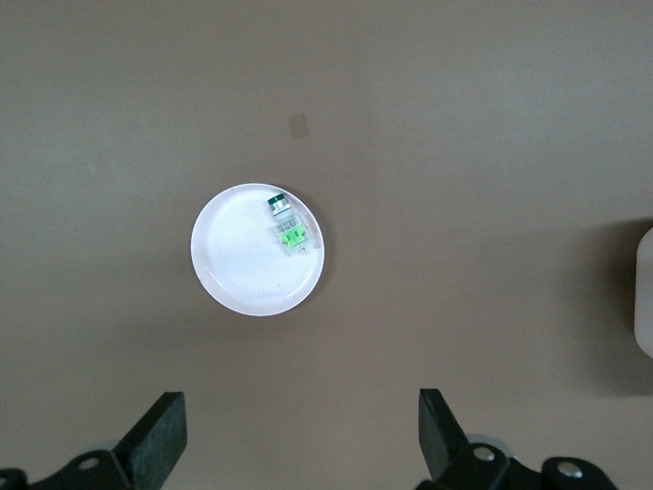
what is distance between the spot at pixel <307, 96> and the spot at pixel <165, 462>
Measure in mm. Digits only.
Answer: 473
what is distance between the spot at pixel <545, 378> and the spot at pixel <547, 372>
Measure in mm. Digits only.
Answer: 10
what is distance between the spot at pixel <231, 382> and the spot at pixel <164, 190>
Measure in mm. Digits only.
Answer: 299
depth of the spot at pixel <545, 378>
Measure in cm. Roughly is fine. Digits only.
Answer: 57
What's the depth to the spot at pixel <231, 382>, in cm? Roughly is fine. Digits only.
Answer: 60
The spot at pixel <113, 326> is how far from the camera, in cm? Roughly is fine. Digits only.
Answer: 59
